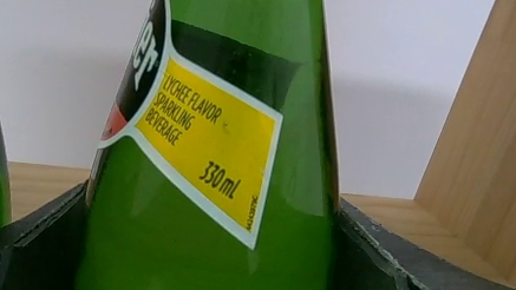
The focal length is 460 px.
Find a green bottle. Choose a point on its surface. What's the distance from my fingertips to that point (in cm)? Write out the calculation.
Where the fingertips would meet: at (207, 198), depth ≈ 14.9 cm
Green bottle: at (229, 70), depth ≈ 8.9 cm
Ahead = object depth - fingertip depth = 8.9 - 14.9 = -6.0 cm
Right of the fingertips ≈ 0.7 cm
Down from the fingertips ≈ -3.2 cm
Straight-line distance = √(ahead² + right² + down²) = √((-6.0)² + 0.7² + (-3.2)²) = 6.8 cm
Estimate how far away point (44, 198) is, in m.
0.248
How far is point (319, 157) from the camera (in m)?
0.097
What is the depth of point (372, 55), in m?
0.477
